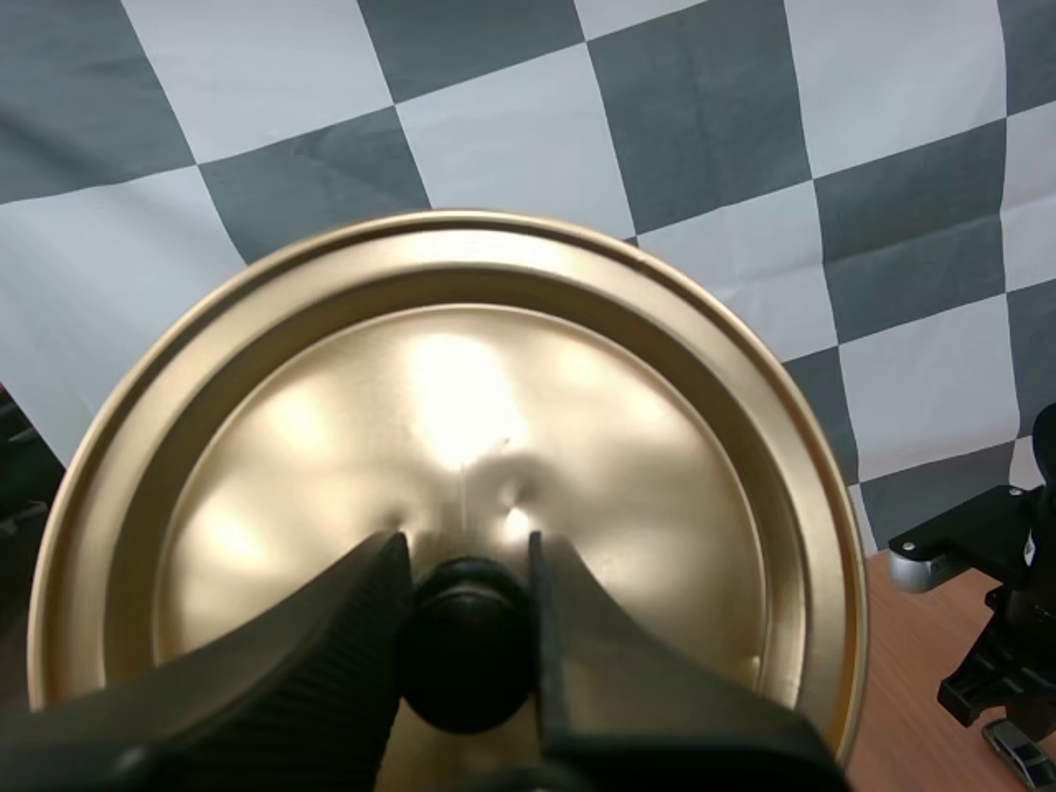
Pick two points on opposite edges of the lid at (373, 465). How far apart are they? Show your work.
Physical size ≈ 17.1 cm
Edges: (81, 447), (845, 496)
Size in the image = √((845 − 81)² + (496 − 447)²) = 766 px
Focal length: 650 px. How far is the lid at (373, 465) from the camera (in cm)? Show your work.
Depth = focal length × physical size / size in the image = 650 × 17.1 / 766 = 14.5 cm
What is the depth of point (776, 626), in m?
0.151
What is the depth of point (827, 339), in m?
0.588
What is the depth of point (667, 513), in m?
0.154
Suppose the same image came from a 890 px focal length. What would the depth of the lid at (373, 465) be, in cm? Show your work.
Depth = focal length × physical size / size in the image = 890 × 17.1 / 766 = 19.9 cm
